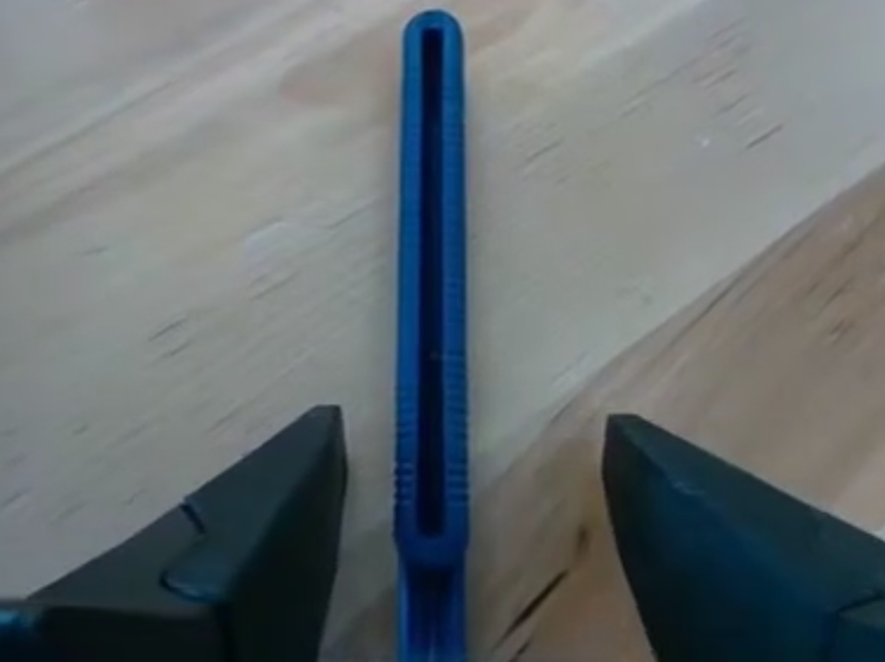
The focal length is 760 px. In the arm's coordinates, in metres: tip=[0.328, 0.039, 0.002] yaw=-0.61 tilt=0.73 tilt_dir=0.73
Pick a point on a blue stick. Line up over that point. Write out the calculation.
Blue stick: pixel (431, 293)
Going straight down, the gripper lands at: (470, 454)
Error right in the picture ≈ -0.009 m
Error up in the picture ≈ 0.021 m
Picture right, in the arm's axes = (cos(yaw), sin(yaw)) = (cos(-0.61), sin(-0.61)) = (0.820, -0.573)
Picture up, in the arm's axes = (-sin(yaw), cos(yaw)) = (0.573, 0.820)
Move = error right × picture right + error up × picture up = -0.009 × (0.820, -0.573) + 0.021 × (0.573, 0.820) = (0.005, 0.022) m
Target = tip + move = (0.328, 0.039) + (0.005, 0.022) = (0.333, 0.061) m
Distance to move = √(0.005² + 0.022²) = 0.023 m
Lined up before the move (within 0.02 m)? 0.023 ≥ 0.02, so no
